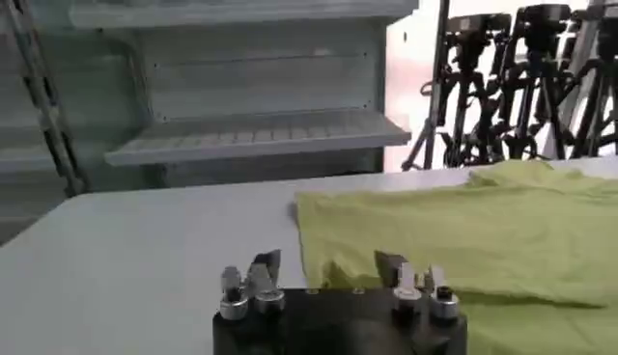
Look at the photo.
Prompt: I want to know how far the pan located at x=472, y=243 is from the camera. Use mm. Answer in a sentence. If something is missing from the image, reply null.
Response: null

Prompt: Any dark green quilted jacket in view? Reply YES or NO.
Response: NO

